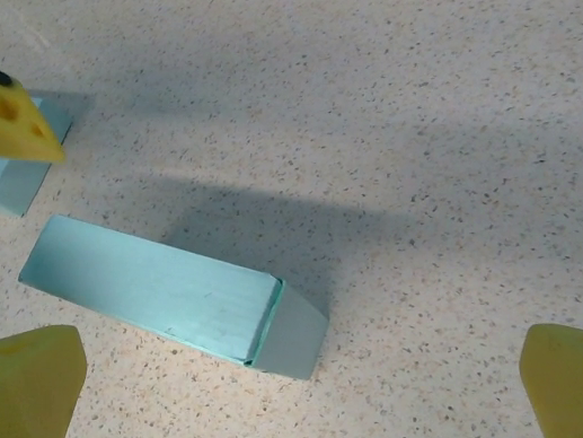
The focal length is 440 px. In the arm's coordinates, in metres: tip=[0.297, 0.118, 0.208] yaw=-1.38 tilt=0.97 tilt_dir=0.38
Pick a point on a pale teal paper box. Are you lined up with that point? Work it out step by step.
Pale teal paper box: at (239, 314)
Where the gripper would land if lowered vertically: (389, 389)
Error right in the picture ≈ -0.054 m
Error up in the picture ≈ 0.028 m
Picture right, in the arm's axes = (cos(yaw), sin(yaw)) = (cos(-1.38), sin(-1.38)) = (0.190, -0.982)
Picture up, in the arm's axes = (-sin(yaw), cos(yaw)) = (0.982, 0.190)
Move = error right × picture right + error up × picture up = -0.054 × (0.190, -0.982) + 0.028 × (0.982, 0.190) = (0.017, 0.058) m
Target = tip + move = (0.297, 0.118) + (0.017, 0.058) = (0.314, 0.176) m
Distance to move = √(0.017² + 0.058²) = 0.060 m
Lined up (within 0.02 m)? 0.060 ≥ 0.02, so no
